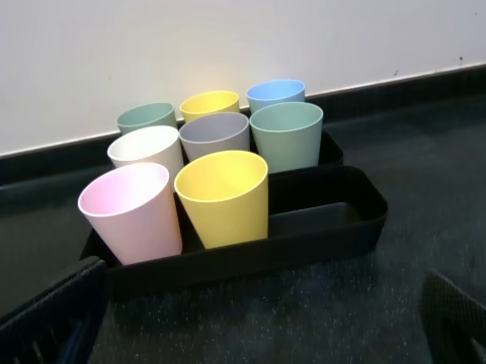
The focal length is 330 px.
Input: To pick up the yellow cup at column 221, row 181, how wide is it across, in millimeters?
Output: 65 mm
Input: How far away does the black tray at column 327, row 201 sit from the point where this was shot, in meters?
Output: 0.332 m
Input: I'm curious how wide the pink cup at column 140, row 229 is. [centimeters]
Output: 6.4 cm
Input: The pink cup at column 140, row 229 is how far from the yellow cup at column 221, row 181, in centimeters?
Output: 8.1 cm
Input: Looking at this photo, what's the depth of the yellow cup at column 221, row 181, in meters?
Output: 0.293 m
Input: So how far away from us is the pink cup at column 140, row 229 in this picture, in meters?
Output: 0.253 m
